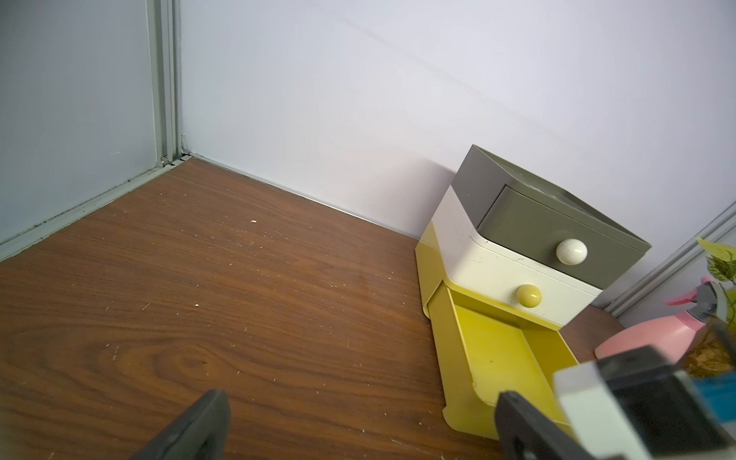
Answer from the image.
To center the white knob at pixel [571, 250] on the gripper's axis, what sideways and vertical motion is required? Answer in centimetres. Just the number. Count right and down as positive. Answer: (23.2, 4.5)
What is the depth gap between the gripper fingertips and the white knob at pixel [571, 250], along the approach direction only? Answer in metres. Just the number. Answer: 0.202
